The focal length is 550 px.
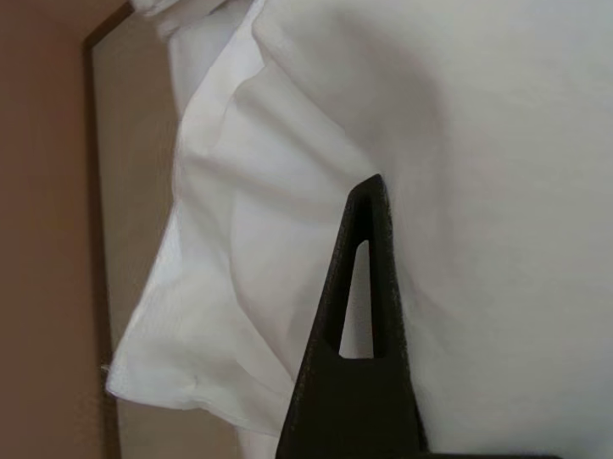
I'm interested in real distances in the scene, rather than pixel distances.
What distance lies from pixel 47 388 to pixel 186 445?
1.016ft

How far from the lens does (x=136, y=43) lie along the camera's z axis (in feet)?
6.55

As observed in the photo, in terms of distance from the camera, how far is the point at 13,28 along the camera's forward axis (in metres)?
1.83

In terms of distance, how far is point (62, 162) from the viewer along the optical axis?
162.6 centimetres

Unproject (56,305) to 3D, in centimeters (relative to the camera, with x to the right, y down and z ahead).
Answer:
(-56.2, 17.1, 129.4)

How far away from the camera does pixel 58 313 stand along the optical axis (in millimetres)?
1290

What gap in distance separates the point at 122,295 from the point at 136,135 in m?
0.56

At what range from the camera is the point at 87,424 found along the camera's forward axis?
117.5 cm

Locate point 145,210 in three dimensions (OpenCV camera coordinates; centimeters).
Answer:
(-43.0, -5.1, 152.4)

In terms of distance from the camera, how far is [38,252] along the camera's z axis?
134.5 centimetres

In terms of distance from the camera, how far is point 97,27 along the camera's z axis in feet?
6.85

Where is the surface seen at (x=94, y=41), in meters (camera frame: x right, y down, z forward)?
(-0.793, -0.708, 2.121)

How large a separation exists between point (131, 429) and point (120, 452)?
0.05 m

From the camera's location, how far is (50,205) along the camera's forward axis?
147.8cm

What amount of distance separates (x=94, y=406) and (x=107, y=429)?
0.184 ft

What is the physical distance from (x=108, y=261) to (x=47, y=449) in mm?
543

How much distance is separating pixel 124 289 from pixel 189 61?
37.27 inches

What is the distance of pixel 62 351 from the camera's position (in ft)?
4.04
